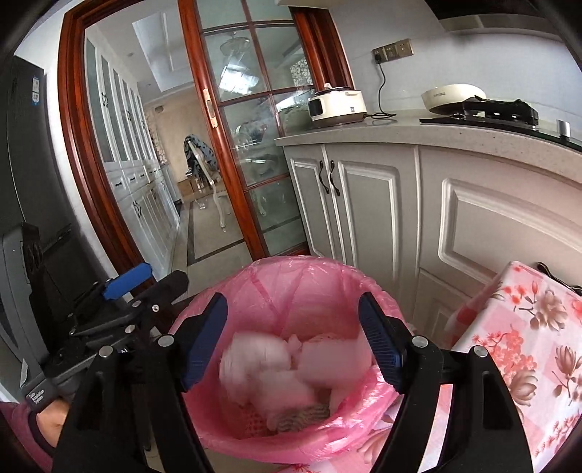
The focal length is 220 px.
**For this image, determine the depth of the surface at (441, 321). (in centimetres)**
Roughly 50.9 cm.

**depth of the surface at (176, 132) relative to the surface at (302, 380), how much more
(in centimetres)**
The surface at (176, 132) is 403.8 cm farther back.

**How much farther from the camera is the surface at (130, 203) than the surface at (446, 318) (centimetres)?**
I'd say 82.3 cm.

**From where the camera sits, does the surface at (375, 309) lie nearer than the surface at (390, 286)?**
yep

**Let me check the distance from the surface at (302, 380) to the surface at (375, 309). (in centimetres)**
Best guess: 15.8 cm.

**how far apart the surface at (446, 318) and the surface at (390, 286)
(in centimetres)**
They're about 24.4 cm apart.

